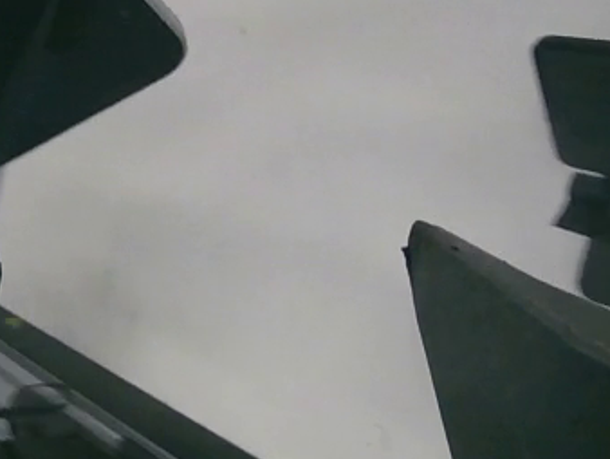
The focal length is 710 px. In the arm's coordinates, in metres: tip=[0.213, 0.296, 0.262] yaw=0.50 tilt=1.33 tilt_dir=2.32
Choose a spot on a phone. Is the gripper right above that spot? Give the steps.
Phone: pixel (9, 24)
Going straight down, the gripper lands at: (598, 331)
Offset right in the image: about -0.041 m
Offset up in the image: about 0.059 m
Image right, in the arm's axes = (cos(yaw), sin(yaw)) = (cos(0.50), sin(0.50)) = (0.878, 0.479)
Image up, in the arm's axes = (-sin(yaw), cos(yaw)) = (-0.479, 0.878)
Move = offset right * image right + offset up * image up = -0.041 * (0.878, 0.479) + 0.059 * (-0.479, 0.878) = (-0.064, 0.032) m
Goal = tip + move = (0.213, 0.296) + (-0.064, 0.032) = (0.149, 0.328) m
Distance to move = sqrt((-0.064)^2 + 0.032^2) = 0.072 m
Lined up (within 0.02 m)? 0.072 >= 0.02, so no
